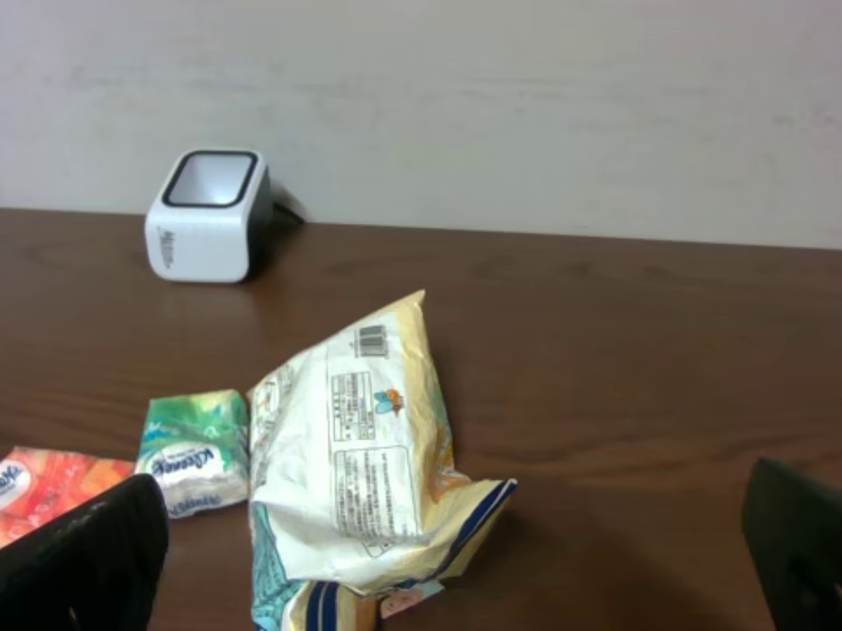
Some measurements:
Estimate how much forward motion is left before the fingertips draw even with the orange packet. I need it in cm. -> About 14.0 centimetres
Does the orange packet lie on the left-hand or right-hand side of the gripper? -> Left
